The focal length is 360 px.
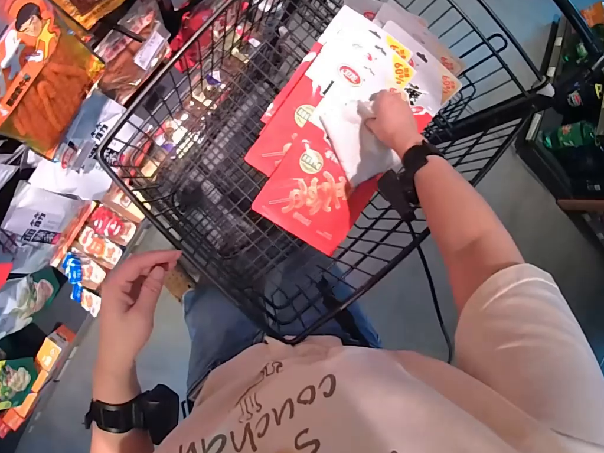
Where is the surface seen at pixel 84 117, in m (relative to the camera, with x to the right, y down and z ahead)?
(-0.404, -0.193, 0.566)

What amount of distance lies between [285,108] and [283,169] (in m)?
0.100

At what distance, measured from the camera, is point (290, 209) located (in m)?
0.600

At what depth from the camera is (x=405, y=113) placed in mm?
497

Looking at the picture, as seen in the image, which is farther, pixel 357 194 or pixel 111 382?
pixel 357 194

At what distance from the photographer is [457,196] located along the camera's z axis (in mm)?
353

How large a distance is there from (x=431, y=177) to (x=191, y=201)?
36.13 inches

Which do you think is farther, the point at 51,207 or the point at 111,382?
the point at 51,207

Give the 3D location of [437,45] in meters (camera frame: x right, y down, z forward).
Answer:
(0.235, -0.286, 0.517)

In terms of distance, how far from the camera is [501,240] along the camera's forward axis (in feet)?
1.005

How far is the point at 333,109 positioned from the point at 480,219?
32.4 cm

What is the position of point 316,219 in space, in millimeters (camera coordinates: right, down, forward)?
(25, -12, 615)

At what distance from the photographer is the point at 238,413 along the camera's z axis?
0.880ft

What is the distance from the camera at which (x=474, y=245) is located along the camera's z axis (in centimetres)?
31.5

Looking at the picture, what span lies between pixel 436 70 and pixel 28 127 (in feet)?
2.097

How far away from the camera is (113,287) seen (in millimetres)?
309

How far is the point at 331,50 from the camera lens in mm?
544

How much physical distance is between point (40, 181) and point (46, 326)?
2.485ft

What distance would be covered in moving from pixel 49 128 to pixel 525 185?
6.038 ft

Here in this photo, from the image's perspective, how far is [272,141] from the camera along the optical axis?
1.894 feet
